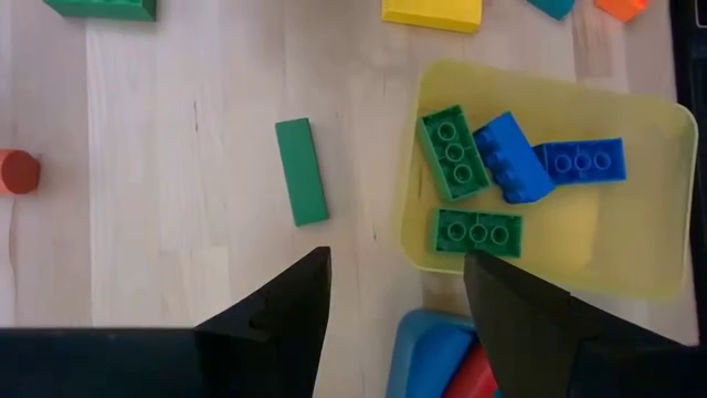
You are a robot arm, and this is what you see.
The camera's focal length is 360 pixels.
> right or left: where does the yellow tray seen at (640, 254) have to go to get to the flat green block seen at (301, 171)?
left
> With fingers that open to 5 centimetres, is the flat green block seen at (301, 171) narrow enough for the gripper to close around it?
yes
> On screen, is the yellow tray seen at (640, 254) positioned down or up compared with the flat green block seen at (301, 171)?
down
